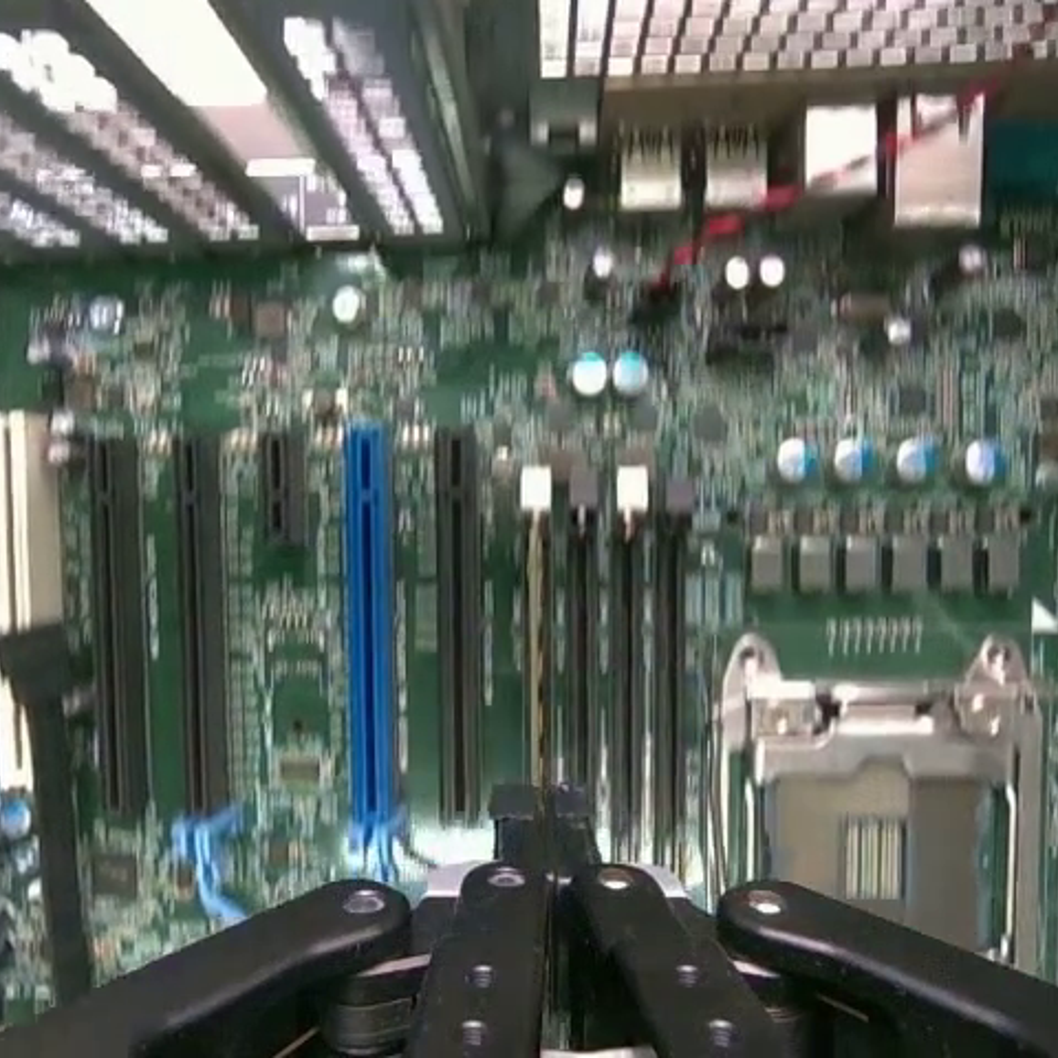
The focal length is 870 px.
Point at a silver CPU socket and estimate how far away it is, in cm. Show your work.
Location: (887, 794)
Edge pixels: (731, 801), (1038, 804)
Span in pixels = sqrt((1038 - 731)^2 + (804 - 801)^2) = 307 px
Actual span: about 6.9 cm
Depth = focal length * actual span / span in pixels = 870 * 6.9 / 307 = 19.6 cm
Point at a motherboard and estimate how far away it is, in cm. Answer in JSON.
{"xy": [393, 534], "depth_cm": 20.3}
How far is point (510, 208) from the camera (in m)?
0.197
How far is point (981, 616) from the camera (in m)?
0.195
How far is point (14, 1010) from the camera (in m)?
0.215
